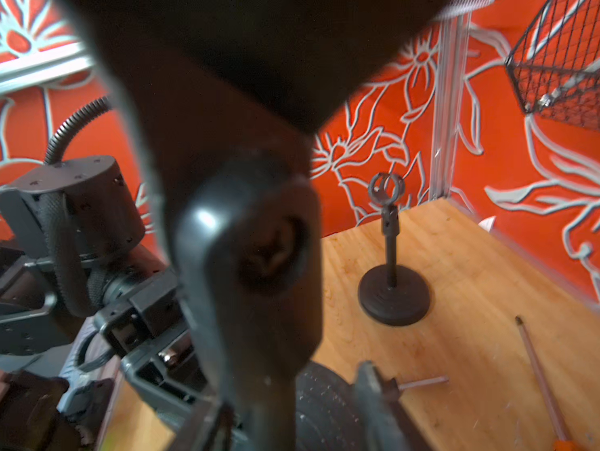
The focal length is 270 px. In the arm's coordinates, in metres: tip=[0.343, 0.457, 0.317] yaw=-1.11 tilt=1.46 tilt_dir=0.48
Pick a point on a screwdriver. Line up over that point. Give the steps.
Screwdriver: at (544, 386)
Going straight down, the gripper lands: below the image
Gap right in the image ≈ 0.241 m
Gap up in the image ≈ 0.121 m
Image right, in the arm's axes = (cos(yaw), sin(yaw)) = (cos(-1.11), sin(-1.11)) = (0.445, -0.896)
Image up, in the arm's axes = (-sin(yaw), cos(yaw)) = (0.896, 0.445)
Move = gap right × image right + gap up × image up = 0.241 × (0.445, -0.896) + 0.121 × (0.896, 0.445) = (0.216, -0.162) m
Target = tip + move = (0.343, 0.457) + (0.216, -0.162) = (0.559, 0.295) m
Length of the move = √(0.216² + (-0.162)²) = 0.270 m
Lined up before moving (within 0.02 m)? 0.270 ≥ 0.02, so no
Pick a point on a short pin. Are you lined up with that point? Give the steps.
Short pin: at (423, 382)
Going straight down, the gripper lands: below the image
Gap right in the image ≈ 0.108 m
Gap up in the image ≈ 0.138 m
Image right, in the arm's axes = (cos(yaw), sin(yaw)) = (cos(-1.11), sin(-1.11)) = (0.445, -0.896)
Image up, in the arm's axes = (-sin(yaw), cos(yaw)) = (0.896, 0.445)
Move = gap right × image right + gap up × image up = 0.108 × (0.445, -0.896) + 0.138 × (0.896, 0.445) = (0.172, -0.035) m
Target = tip + move = (0.343, 0.457) + (0.172, -0.035) = (0.515, 0.422) m
Length of the move = √(0.172² + (-0.035)²) = 0.176 m
Lined up (within 0.02 m)? 0.176 ≥ 0.02, so no
